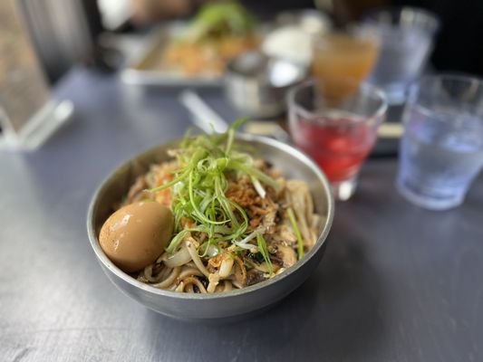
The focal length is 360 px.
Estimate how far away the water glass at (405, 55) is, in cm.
51.6
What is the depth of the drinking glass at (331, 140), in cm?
34.6
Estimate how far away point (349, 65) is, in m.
0.49
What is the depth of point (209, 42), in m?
0.63
